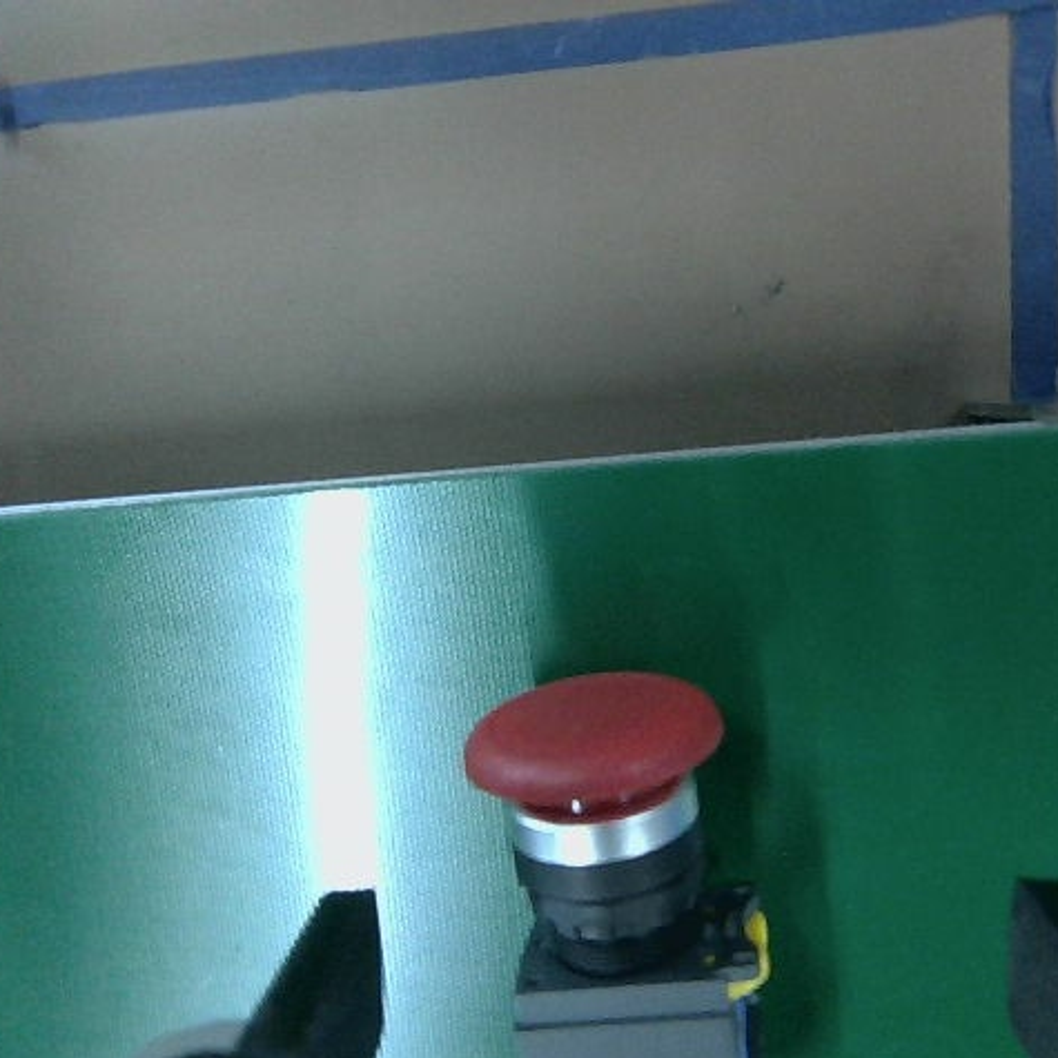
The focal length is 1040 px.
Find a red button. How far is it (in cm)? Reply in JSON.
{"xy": [604, 740], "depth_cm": 15.3}
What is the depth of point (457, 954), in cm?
18.7
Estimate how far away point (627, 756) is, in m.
0.151
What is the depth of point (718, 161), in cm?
22.9
